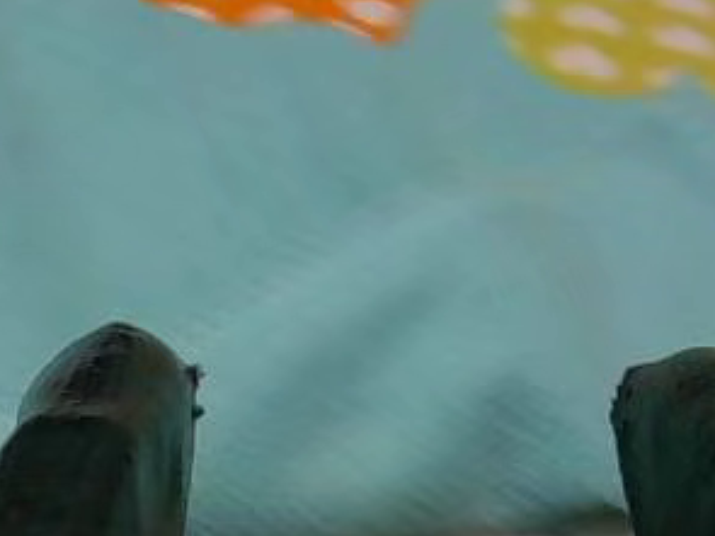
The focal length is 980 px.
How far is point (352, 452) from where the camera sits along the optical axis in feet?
0.612

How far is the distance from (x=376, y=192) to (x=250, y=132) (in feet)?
0.139

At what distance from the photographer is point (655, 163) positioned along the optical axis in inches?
11.21

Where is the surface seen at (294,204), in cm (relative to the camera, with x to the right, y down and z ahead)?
(-1.6, -1.6, 25.4)

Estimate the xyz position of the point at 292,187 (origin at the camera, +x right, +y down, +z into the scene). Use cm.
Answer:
(-1.7, -2.0, 25.9)

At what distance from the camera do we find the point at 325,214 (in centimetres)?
25.2

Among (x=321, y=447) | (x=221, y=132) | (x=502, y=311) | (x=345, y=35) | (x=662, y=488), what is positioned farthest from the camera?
(x=345, y=35)

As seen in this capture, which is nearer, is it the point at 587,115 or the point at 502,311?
the point at 502,311

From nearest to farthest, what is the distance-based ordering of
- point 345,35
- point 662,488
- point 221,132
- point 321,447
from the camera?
point 662,488, point 321,447, point 221,132, point 345,35

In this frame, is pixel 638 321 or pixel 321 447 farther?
pixel 638 321

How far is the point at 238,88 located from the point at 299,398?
0.130 metres

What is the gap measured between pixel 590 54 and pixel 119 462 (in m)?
0.286

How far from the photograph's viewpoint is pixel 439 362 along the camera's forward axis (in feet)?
0.673

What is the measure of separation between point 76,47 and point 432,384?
17.0cm

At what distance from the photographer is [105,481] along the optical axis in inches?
2.62

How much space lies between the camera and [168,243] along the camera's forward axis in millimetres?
238

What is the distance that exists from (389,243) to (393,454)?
6.0 cm

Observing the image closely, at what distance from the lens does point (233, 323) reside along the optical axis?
0.211 m

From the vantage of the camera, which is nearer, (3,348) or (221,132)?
(3,348)

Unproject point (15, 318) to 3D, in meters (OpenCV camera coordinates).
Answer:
(-0.076, 0.011, 0.215)

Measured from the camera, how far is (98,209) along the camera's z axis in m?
0.246

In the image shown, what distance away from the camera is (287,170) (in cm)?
26.5

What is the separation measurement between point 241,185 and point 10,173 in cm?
5.9
